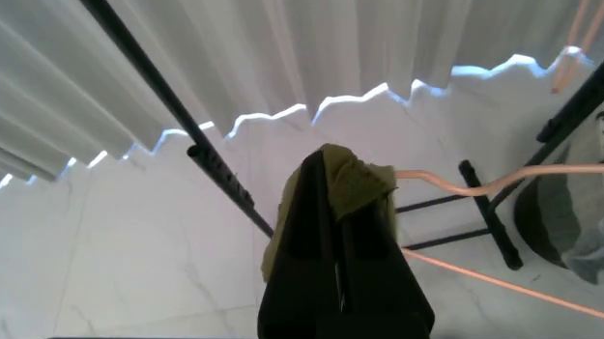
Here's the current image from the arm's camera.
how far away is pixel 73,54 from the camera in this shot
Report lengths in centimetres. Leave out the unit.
106.8
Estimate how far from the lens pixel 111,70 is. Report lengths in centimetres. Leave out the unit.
116.3
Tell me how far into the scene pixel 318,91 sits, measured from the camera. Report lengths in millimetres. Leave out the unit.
1381
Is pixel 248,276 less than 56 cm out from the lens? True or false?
False.
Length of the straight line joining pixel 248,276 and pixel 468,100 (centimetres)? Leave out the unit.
117.0
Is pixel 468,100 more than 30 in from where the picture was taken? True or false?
True.
